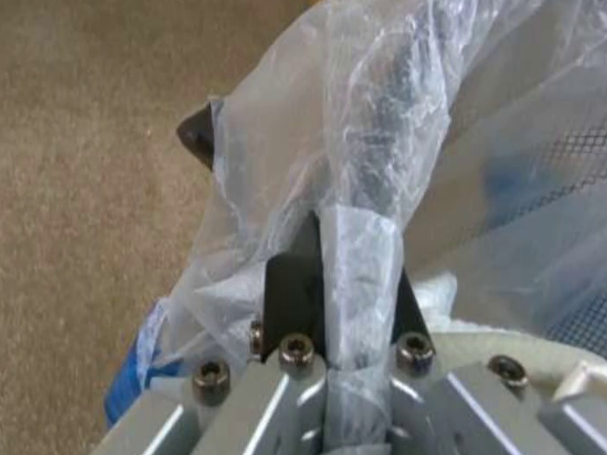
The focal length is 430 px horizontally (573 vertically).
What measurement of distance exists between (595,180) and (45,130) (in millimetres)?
535

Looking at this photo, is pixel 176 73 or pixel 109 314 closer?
pixel 109 314

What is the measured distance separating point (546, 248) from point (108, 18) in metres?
0.648

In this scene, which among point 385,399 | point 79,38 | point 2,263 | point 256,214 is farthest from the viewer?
point 79,38

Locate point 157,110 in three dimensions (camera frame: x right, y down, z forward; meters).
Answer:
(-0.199, -0.119, 0.577)

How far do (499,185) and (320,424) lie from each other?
0.458 ft

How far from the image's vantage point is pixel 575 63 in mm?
157

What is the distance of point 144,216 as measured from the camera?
0.481m

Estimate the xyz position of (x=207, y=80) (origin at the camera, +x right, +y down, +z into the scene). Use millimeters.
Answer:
(-147, -167, 648)

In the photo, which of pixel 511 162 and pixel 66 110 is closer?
pixel 511 162

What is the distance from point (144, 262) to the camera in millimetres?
450

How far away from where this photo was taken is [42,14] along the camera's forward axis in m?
0.602

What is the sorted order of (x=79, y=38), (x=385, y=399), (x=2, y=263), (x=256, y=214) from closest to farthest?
(x=385, y=399) → (x=256, y=214) → (x=2, y=263) → (x=79, y=38)

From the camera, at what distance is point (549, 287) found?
0.687ft

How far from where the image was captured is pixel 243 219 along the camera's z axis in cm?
17.0

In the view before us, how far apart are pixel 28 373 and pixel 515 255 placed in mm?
381

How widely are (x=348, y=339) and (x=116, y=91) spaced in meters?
0.558

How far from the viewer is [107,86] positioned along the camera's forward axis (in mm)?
567

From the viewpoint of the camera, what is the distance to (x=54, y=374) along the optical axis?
1.191 feet

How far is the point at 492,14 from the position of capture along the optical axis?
0.419 feet

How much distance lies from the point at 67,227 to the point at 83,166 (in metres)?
0.071

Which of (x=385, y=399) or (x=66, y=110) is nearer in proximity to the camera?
(x=385, y=399)

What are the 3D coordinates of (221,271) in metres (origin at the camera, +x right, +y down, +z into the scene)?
(-0.032, 0.013, 0.166)
